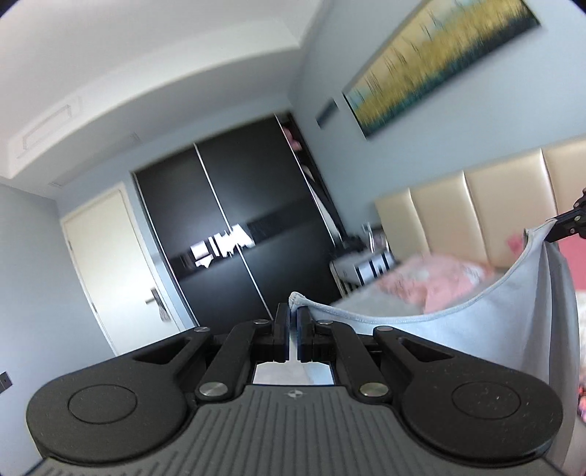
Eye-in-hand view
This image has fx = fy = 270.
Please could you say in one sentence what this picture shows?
It shows a black gripper handling a pale cloth in a bedroom, seen at a tilted angle.
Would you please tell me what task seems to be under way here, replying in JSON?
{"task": "handling a piece of cloth, possibly to spread or fold it", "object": "light grey-blue cloth"}
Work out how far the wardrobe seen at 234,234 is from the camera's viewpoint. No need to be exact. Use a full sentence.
The wardrobe seen at 234,234 has a depth from the camera of 2.6 metres.
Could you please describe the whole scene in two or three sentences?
The photo shows a tilted view of a bedroom with pale blue-grey walls, a white door, a dark glossy wardrobe and a bed with a cream padded headboard. A colourful picture hangs on the wall above the bed. In the foreground, a black gripper is at the bottom edge and a light grey-blue cloth hangs between it and another black device at the right edge.
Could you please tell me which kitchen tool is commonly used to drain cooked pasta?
A colander
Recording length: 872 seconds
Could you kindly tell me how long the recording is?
872 seconds
